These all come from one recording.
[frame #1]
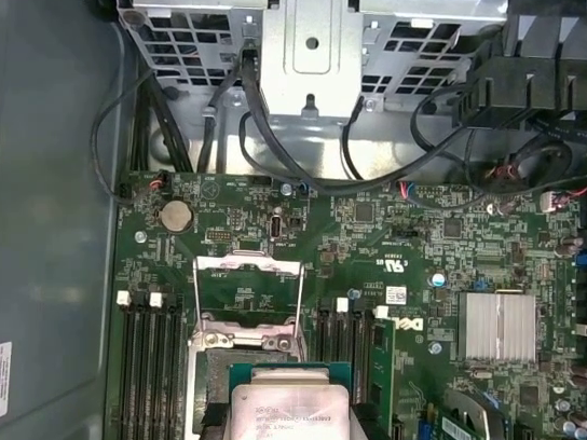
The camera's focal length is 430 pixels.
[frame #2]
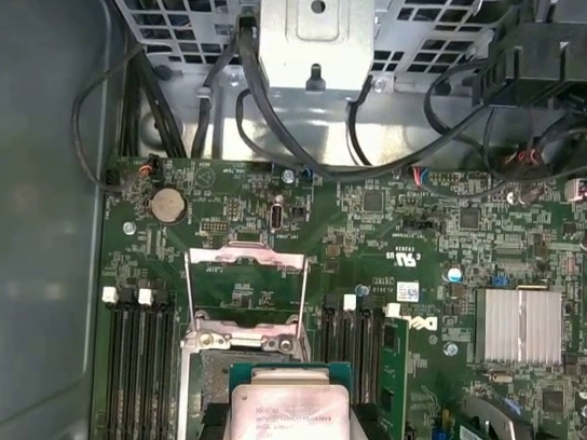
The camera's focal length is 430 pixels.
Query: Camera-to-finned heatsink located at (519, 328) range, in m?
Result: About 0.241 m.
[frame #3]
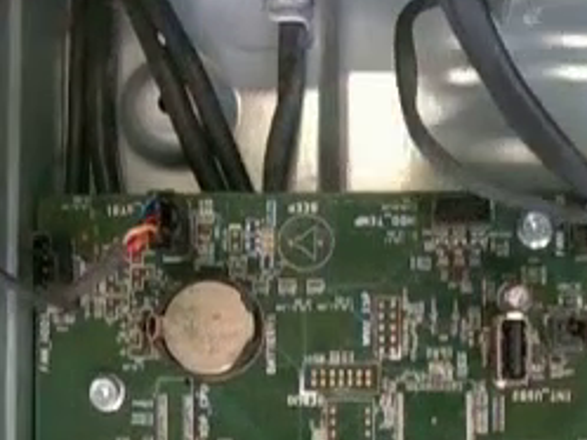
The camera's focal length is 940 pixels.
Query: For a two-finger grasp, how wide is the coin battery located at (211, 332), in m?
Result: About 0.020 m.
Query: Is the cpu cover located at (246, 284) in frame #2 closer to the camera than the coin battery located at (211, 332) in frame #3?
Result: No.
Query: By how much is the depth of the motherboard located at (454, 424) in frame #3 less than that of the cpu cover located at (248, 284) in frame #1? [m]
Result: 0.074 m.
